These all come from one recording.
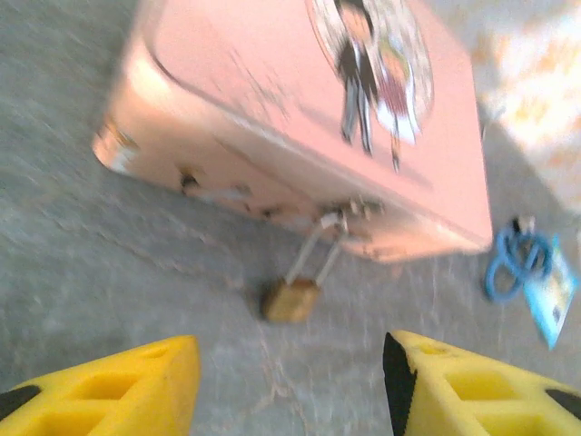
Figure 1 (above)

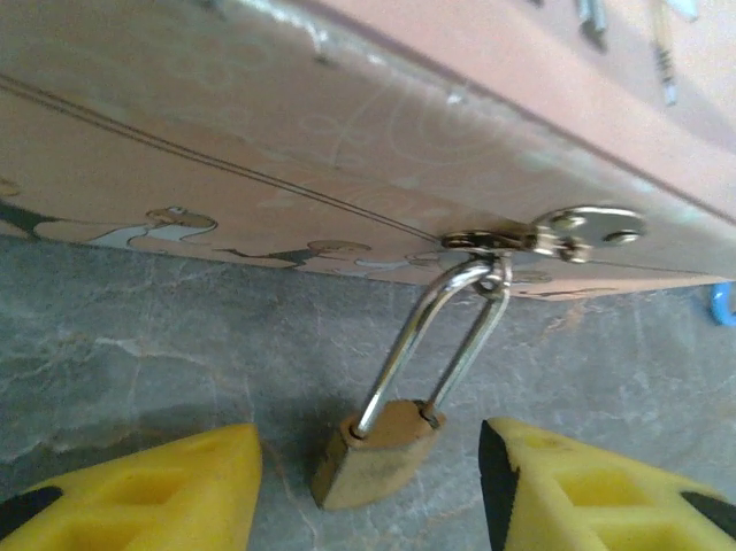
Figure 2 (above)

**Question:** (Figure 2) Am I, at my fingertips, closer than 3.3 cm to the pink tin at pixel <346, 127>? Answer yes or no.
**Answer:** No

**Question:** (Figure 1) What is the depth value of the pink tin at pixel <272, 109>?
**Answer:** 14.2 cm.

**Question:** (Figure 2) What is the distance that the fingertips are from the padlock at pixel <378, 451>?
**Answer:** The gap is 1.1 cm.

